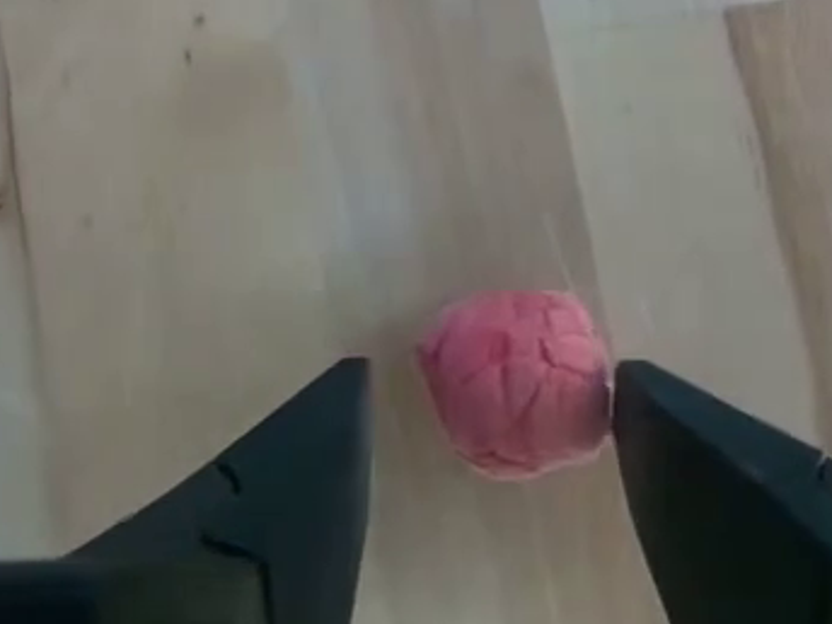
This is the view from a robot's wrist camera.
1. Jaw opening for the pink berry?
2.7 centimeters
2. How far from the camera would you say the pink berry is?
11.3 centimeters
